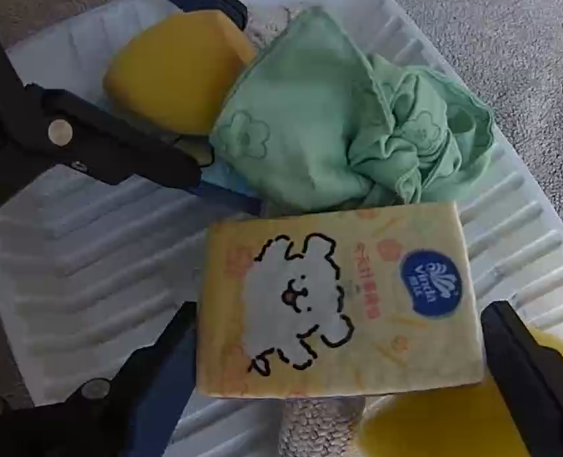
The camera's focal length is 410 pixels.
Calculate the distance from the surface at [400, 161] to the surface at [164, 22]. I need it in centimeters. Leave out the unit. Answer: 8.6
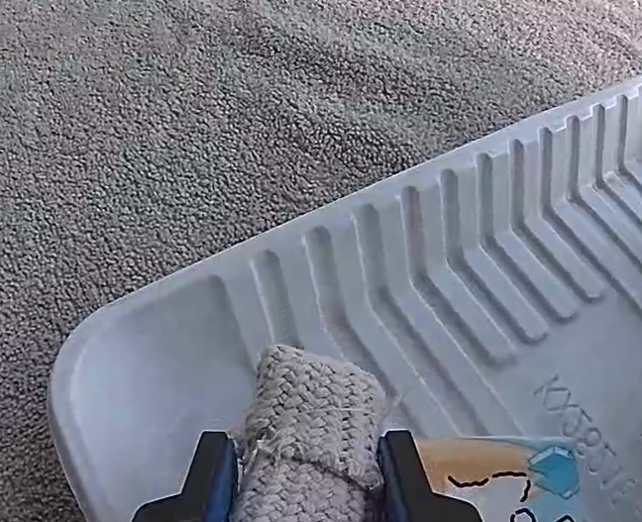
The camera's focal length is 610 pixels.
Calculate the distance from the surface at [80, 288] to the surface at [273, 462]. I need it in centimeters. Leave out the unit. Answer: 10.3
